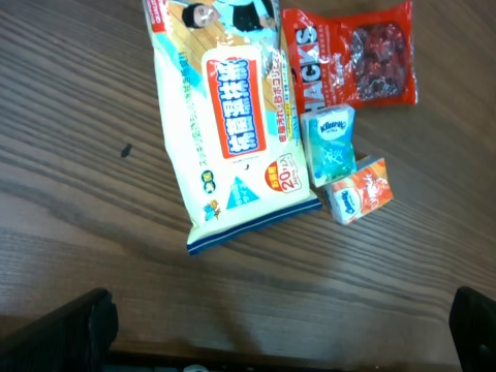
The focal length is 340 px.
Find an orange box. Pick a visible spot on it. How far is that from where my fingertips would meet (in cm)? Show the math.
Where the fingertips would meet: pixel (280, 305), depth ≈ 9.5 cm
Orange box: pixel (358, 194), depth ≈ 35.5 cm
Forward = object depth - fingertip depth = 35.5 - 9.5 = 26.0 cm
Right of the fingertips ≈ 7.9 cm
Down from the fingertips ≈ -2.6 cm
Distance = sqrt(forward^2 + right^2 + down^2) = sqrt(26.0^2 + 7.9^2 + (-2.6)^2) = 27.3 cm
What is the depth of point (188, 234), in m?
0.313
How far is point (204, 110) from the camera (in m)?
0.277
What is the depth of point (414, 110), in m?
0.419
